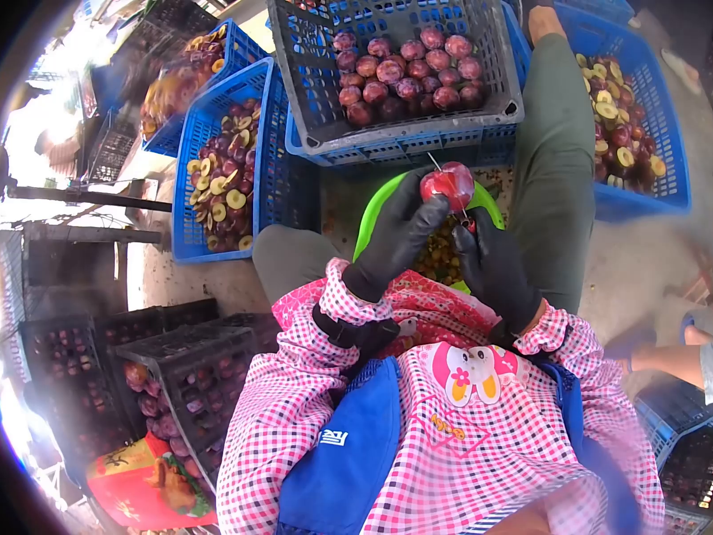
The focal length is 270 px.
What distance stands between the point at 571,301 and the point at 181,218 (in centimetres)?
96.3

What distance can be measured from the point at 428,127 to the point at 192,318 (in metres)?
0.98

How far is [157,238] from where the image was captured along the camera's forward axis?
1.10 m

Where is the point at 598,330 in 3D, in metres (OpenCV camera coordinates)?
(0.709, 0.187, 0.557)

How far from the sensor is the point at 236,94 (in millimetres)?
710

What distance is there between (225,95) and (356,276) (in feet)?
2.77

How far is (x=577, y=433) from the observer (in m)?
0.14

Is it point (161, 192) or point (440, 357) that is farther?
point (161, 192)

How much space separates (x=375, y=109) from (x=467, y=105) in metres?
0.19

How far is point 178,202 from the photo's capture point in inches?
27.39

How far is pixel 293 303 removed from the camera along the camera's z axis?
0.47 metres

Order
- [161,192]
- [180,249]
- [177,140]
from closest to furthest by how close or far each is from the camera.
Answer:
[180,249] → [177,140] → [161,192]

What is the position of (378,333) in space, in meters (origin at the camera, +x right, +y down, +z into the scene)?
(0.027, 0.085, 0.345)

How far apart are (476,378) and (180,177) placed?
907mm

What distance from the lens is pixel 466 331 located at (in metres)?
0.34

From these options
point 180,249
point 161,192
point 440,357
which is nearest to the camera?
point 440,357

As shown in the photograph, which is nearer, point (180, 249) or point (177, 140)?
point (180, 249)

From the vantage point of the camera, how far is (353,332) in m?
0.34

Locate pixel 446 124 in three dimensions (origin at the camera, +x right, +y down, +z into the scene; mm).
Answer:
(124, -210, 343)

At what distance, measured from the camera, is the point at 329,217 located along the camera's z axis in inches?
32.98

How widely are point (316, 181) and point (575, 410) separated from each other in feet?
2.71

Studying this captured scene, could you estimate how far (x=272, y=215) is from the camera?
679 millimetres
